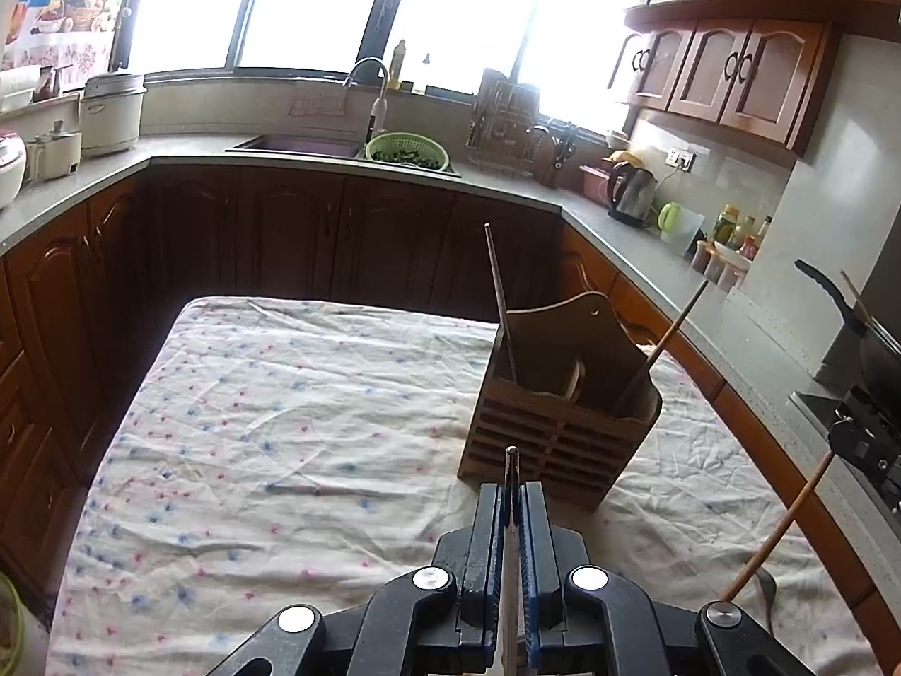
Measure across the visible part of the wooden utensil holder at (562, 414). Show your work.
Real span: about 14.7 cm
Opposite edges: (485, 373), (655, 420)
Span in the image = sqrt((655 - 485)^2 + (420 - 373)^2) = 176 px
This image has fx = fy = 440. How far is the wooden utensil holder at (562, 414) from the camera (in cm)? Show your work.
Distance = focal length * real span / span in the image = 440 * 14.7 / 176 = 36.8 cm
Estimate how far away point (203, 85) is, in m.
1.20
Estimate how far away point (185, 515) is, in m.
0.27
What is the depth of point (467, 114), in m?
1.59
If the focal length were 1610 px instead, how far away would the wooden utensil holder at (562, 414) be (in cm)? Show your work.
Distance = focal length * real span / span in the image = 1610 * 14.7 / 176 = 134.5 cm
